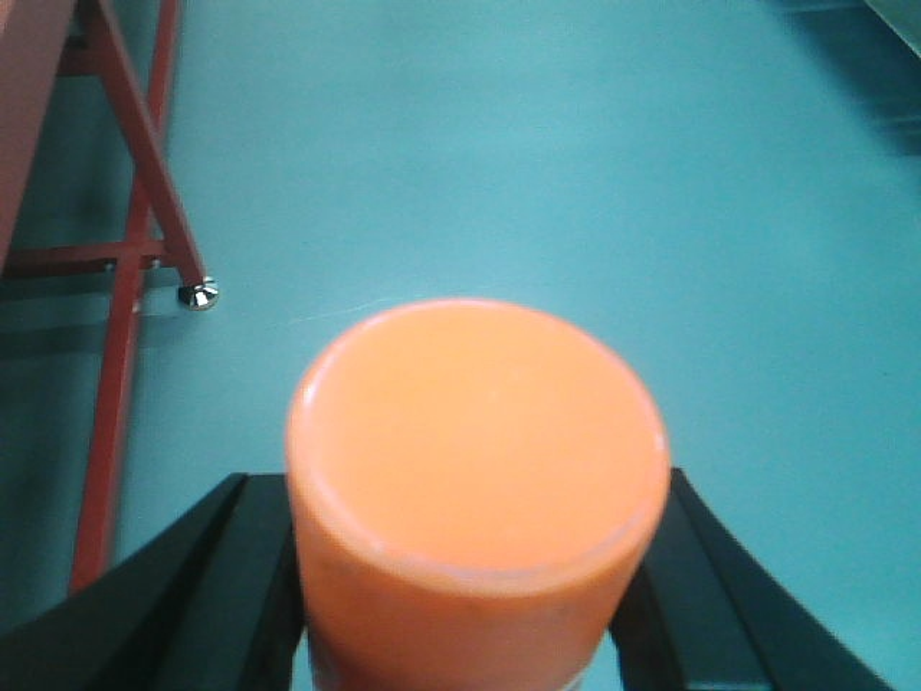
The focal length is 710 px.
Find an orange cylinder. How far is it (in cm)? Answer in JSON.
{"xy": [475, 434], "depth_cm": 9.7}
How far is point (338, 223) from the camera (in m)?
1.537
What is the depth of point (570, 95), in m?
1.824
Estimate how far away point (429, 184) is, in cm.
161.3
